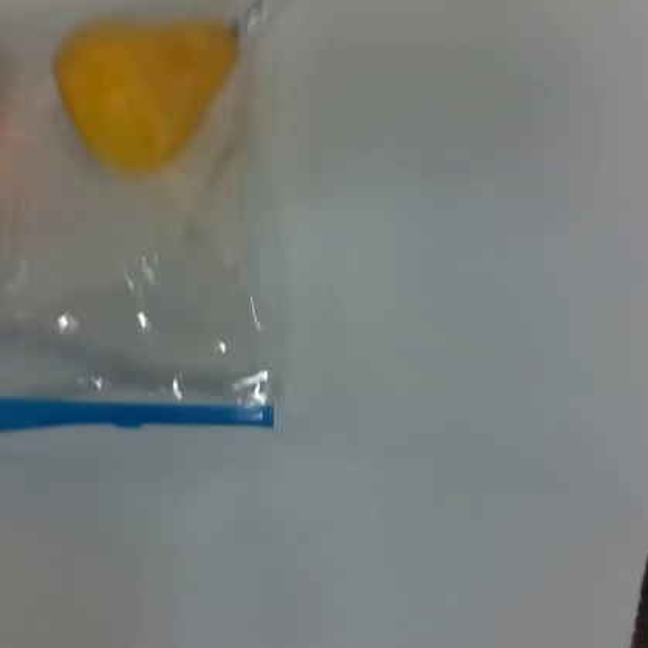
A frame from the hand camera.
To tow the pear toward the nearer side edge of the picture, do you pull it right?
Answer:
No.
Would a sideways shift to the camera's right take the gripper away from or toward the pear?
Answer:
Away from.
